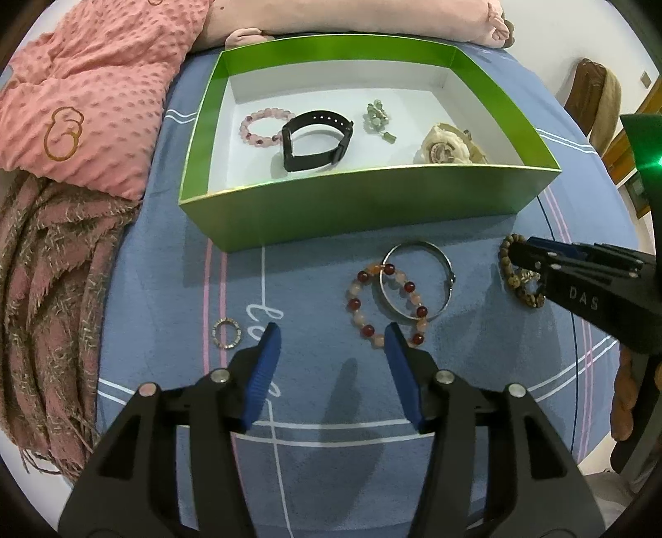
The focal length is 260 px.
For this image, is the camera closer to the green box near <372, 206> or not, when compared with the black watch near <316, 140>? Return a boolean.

true

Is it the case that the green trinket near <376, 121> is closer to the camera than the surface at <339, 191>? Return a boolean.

false

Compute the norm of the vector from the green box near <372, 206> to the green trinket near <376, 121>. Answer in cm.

12.2 cm

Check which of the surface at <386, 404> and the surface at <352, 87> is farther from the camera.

The surface at <352, 87>, I'd say.

